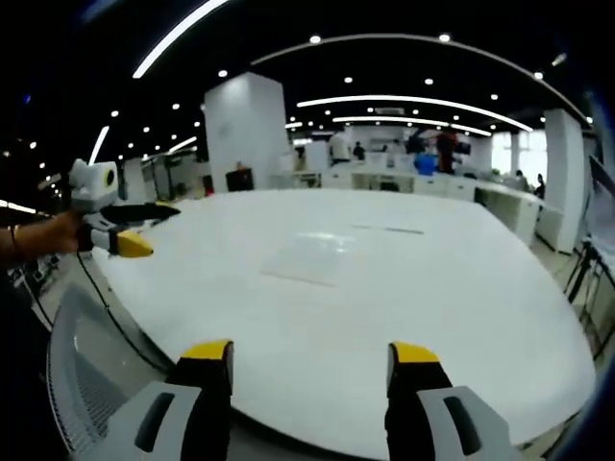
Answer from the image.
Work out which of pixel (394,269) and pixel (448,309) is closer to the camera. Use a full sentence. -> Between pixel (394,269) and pixel (448,309), the one more in the foreground is pixel (448,309).
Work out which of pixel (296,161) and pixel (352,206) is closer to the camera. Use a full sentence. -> Between pixel (296,161) and pixel (352,206), the one more in the foreground is pixel (352,206).
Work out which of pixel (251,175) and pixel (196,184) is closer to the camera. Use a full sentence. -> Between pixel (251,175) and pixel (196,184), the one more in the foreground is pixel (251,175).
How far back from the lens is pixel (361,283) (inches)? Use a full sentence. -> Along the camera's viewing axis, pixel (361,283) is 14.5 inches out.
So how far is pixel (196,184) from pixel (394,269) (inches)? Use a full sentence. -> The real-world distance between pixel (196,184) and pixel (394,269) is approximately 199.1 inches.
